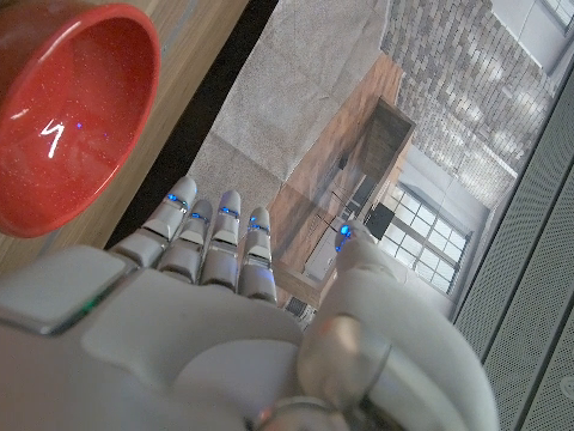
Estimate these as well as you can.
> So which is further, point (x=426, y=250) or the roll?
can't see any roll
